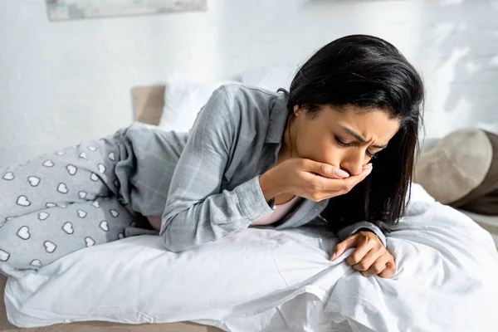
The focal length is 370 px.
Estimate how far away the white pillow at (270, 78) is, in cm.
176.2
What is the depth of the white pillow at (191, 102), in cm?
176.0
